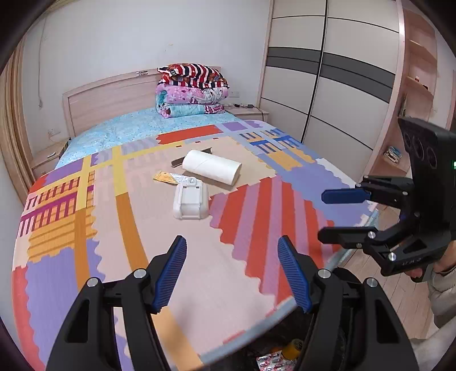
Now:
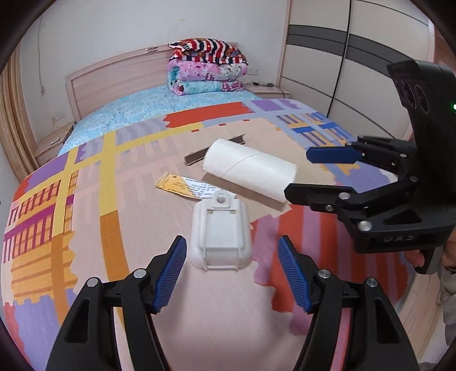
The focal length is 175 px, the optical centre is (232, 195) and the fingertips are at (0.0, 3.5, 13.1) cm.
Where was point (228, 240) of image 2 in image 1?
[193, 200]
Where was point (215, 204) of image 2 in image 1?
[188, 183]
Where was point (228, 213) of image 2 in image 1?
[195, 188]
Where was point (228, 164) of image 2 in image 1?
[197, 164]
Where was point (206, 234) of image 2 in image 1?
[182, 198]
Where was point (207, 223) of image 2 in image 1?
[182, 192]
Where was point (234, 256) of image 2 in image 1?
[196, 209]
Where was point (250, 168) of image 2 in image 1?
[209, 165]
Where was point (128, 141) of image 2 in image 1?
[131, 152]
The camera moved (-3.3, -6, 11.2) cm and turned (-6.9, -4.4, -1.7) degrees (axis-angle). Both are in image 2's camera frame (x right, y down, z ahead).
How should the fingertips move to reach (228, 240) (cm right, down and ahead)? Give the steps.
In image 1: (193, 200)
Lens distortion: small
Without the rotation = (193, 200) rotated by (6.9, 4.4, 1.7) degrees = (207, 178)
Disparity in y = 178 − 240 = -62 px
Pixels from centre = 178 − 195 = -17 px
Depth = (focal length × move down − pixels from centre × move ahead) ÷ disparity = (175 × (-6) − (-17) × 11.2) ÷ (-62) = (-1050 − (-190.4)) ÷ (-62) = -859.6 ÷ (-62) = 13.9 cm
Right of the camera ≈ -0.4 cm
Down from the camera ≈ 3.7 cm
From the fingertips = (right, down, depth) − fingertips = (-0.4, 3.7, 13.9) − (0.0, 3.5, 13.1) = (-0.4, 0.2, 0.8) cm
Between the fingers? maybe
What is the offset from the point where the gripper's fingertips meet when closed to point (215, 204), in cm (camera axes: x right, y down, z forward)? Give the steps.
In image 1: (188, 183)
Lens distortion: small
Without the rotation = (188, 183) rotated by (6.9, 4.4, 1.7) degrees = (202, 161)
Disparity in y = 161 − 204 = -43 px
Pixels from centre = 161 − 195 = -34 px
Depth = (focal length × move down − pixels from centre × move ahead) ÷ disparity = (175 × (-6) − (-34) × 11.2) ÷ (-43) = (-1050 − (-380.8)) ÷ (-43) = -669.2 ÷ (-43) = 15.6 cm
Right of the camera = (x − centre x) × depth ÷ focal length = (215 − 232) × 15.6 ÷ 175 = -1.5 cm
Down from the camera = (y − centre y) × depth ÷ focal length = (204 − 195) × 15.6 ÷ 175 = 0.8 cm
From the fingertips = (right, down, depth) − fingertips = (-1.5, 0.8, 15.6) − (0.0, 3.5, 13.1) = (-1.5, -2.7, 2.5) cm
Between the fingers? no
